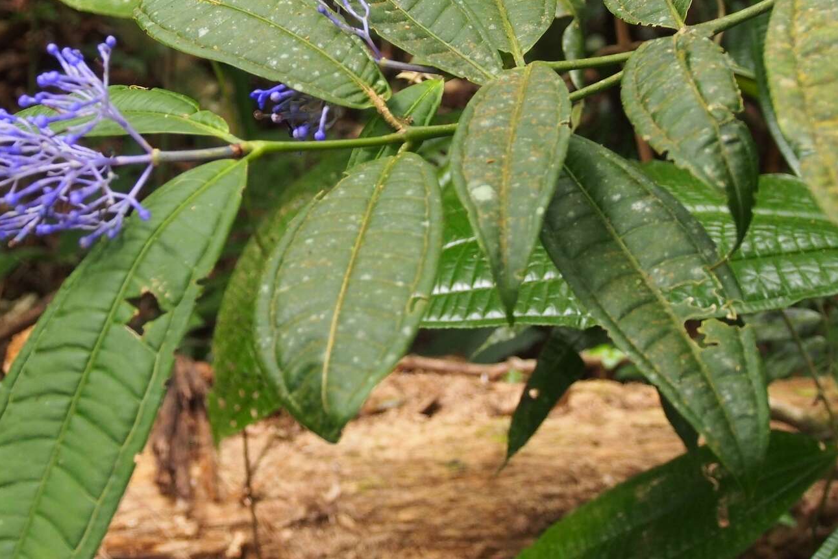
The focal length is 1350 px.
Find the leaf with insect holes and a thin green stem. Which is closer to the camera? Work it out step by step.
Leaf with insect holes: at (648, 539), depth ~ 47.7 cm
Thin green stem: at (361, 143), depth ~ 33.9 cm
Comparison: 33.9 < 47.7
Closer to the camera: thin green stem
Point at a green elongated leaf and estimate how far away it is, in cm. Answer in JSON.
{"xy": [757, 265], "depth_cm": 42.1}
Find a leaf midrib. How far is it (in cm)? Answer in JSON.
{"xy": [666, 311], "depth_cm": 30.2}
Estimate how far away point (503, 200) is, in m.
0.288
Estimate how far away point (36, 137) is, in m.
0.319
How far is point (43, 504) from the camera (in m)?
0.289
